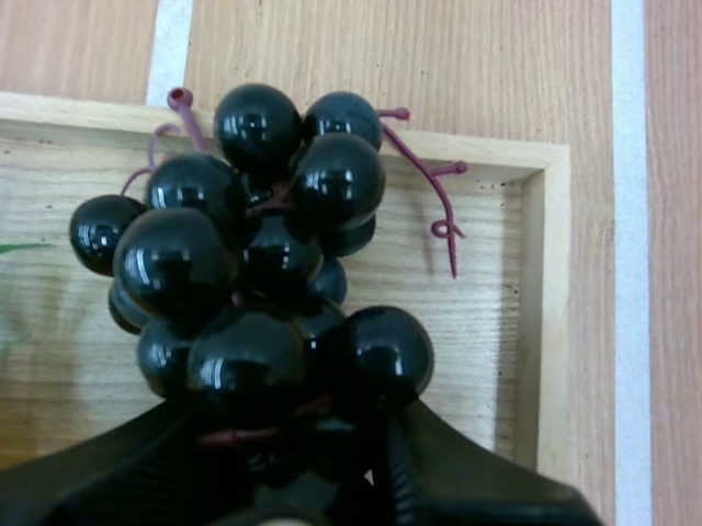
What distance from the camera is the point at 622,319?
5.60 inches

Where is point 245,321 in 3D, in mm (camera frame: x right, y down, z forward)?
(-20, 10, 78)

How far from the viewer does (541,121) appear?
0.148 metres

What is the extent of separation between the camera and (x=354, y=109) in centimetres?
9.8

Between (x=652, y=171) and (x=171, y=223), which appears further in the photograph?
(x=652, y=171)

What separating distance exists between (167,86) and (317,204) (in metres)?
0.096

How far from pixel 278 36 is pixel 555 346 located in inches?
5.33

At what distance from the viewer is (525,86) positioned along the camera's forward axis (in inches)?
5.85

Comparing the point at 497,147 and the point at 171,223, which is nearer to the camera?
the point at 171,223

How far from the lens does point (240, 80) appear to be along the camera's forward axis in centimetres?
14.6

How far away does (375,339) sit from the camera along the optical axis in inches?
3.18

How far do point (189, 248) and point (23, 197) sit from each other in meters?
0.096

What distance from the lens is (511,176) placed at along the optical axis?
129mm

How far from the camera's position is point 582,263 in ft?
0.471

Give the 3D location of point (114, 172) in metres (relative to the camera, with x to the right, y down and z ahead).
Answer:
(-0.076, -0.030, 0.133)

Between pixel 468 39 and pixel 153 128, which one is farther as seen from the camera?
pixel 468 39

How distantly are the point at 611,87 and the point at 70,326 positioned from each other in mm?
197

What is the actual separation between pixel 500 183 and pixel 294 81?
0.255 ft

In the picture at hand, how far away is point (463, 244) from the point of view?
5.28 inches

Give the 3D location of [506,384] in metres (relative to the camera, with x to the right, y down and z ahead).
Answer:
(0.046, 0.036, 0.131)

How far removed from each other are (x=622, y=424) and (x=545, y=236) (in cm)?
7.2

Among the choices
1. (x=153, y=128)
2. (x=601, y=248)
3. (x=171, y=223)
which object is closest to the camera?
(x=171, y=223)

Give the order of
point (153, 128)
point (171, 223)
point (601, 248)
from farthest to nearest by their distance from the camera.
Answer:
point (601, 248) → point (153, 128) → point (171, 223)
